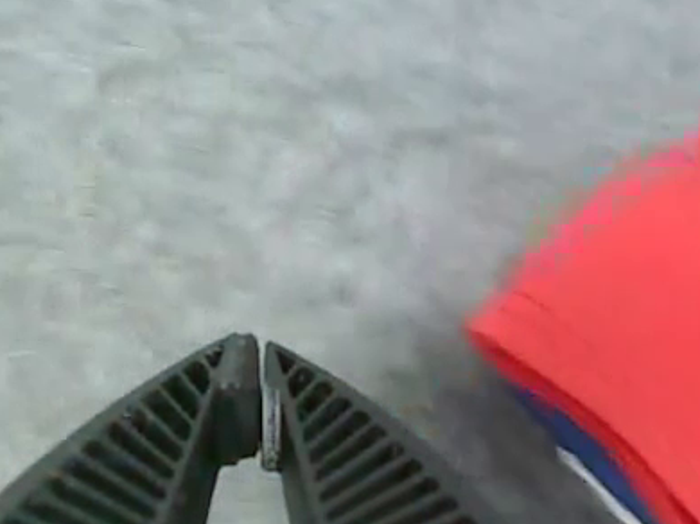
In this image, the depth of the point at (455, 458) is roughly 0.223 meters.
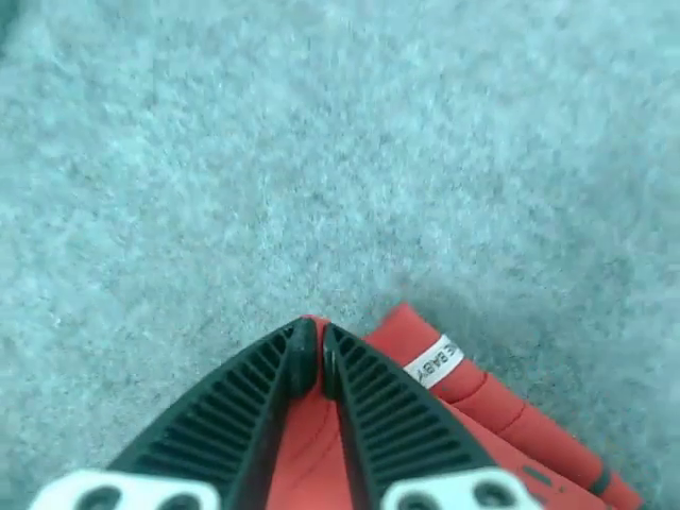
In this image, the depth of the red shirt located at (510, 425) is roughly 0.150 meters.
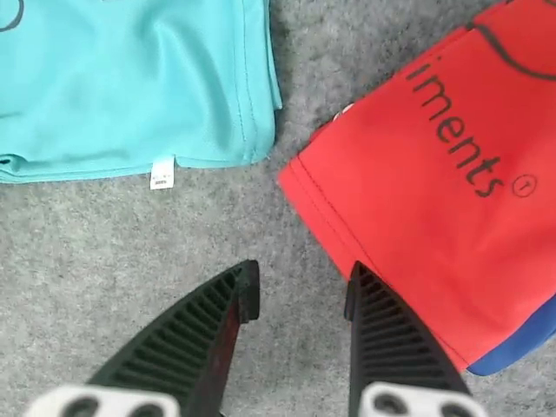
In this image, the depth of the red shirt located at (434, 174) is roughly 0.192 meters.
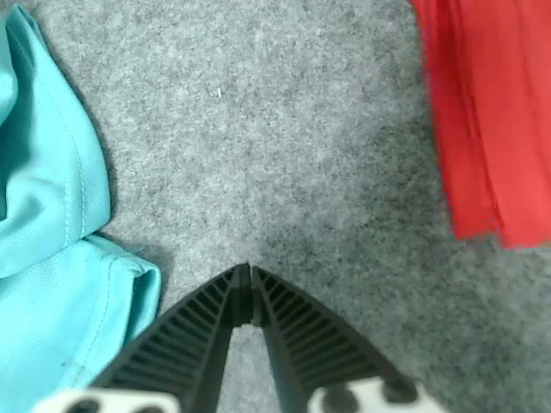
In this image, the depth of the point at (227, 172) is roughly 0.154 meters.
